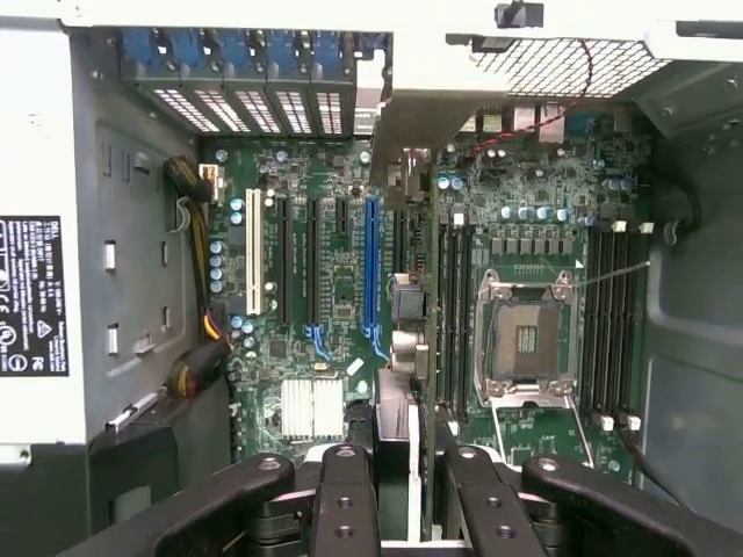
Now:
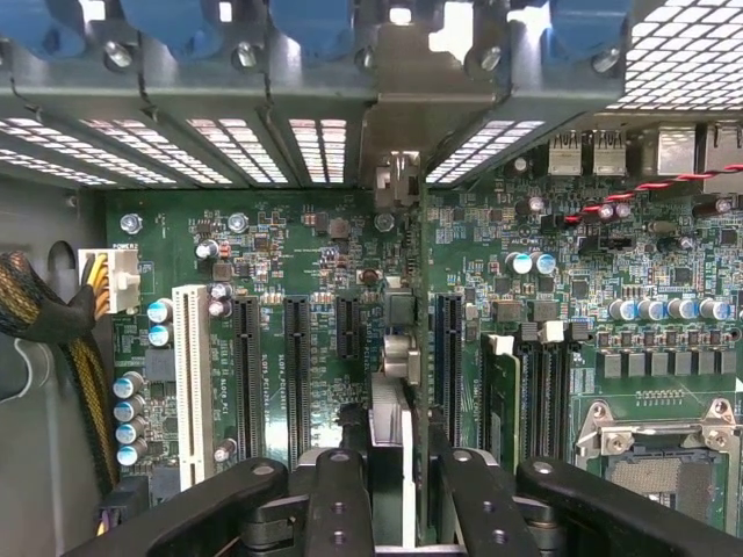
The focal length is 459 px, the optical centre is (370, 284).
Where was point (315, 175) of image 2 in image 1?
[326, 129]
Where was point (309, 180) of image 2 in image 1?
[323, 132]
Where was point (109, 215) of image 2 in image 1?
[207, 151]
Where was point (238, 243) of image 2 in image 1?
[281, 168]
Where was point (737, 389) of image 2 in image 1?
[577, 266]
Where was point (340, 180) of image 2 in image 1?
[339, 132]
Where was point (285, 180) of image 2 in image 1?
[310, 132]
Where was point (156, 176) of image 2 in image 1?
[242, 126]
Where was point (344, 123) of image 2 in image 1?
[338, 96]
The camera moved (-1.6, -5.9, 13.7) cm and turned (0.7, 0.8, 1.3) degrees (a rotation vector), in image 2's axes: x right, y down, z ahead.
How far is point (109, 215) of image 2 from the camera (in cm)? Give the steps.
In image 1: (207, 151)
Lens distortion: small
Without the rotation = (207, 151) rotated by (-0.7, -0.8, -1.3) degrees = (197, 160)
Parallax in x = 197 - 109 = 88 px
Pixels from centre = 197 - 370 = -173 px
Depth = (focal length * move right - pixels from centre * move ahead) / parallax = (459 * (-1.6) - (-173) * 13.7) / 88 = (-734.4 - (-2370.1)) / 88 = 1635.7 / 88 = 18.6 cm
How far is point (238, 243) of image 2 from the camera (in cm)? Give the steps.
In image 1: (281, 168)
Lens distortion: small
Without the rotation = (281, 168) rotated by (-0.7, -0.8, -1.3) degrees = (272, 176)
Parallax in y = 176 - 243 = -67 px
Pixels from centre = 176 - 284 = -108 px
Depth = (focal length * move down - pixels from centre * move ahead) / parallax = (459 * (-5.9) - (-108) * 13.7) / (-67) = (-2708.1 - (-1479.6)) / (-67) = -1228.5 / (-67) = 18.3 cm
